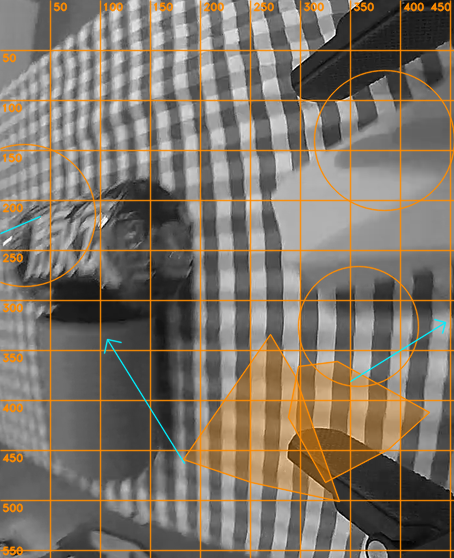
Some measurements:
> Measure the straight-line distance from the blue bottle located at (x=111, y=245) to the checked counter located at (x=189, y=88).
0.111 m
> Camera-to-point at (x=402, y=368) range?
0.173 m
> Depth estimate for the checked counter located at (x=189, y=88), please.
0.218 m
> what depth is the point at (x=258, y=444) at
0.216 m
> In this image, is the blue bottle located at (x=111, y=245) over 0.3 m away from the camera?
No
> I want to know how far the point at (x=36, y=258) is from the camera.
0.205 m
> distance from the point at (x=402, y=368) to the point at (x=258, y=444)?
0.093 m
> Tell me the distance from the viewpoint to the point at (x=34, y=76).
0.305 m
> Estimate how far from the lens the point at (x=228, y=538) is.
0.231 m
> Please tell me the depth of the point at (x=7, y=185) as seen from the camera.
0.338 m
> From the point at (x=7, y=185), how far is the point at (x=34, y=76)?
0.109 m
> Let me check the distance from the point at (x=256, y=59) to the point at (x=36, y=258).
0.165 m
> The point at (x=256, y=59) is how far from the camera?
0.195 m
